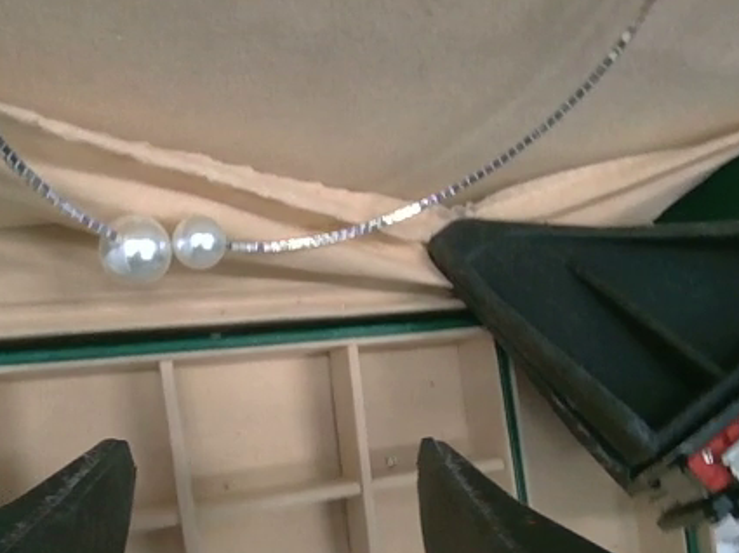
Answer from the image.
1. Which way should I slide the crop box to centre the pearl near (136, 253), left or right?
left
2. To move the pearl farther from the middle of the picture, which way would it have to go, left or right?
left
